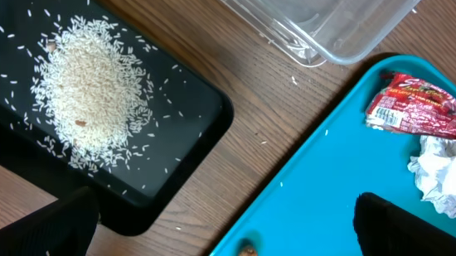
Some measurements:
As seen in the photo, from the gripper the red snack wrapper is off to the right.
The sideways direction that takes the gripper toward the teal tray @ (348,161) is right.
For the teal tray @ (348,161) versus the red snack wrapper in the camera frame, the vertical direction is down.
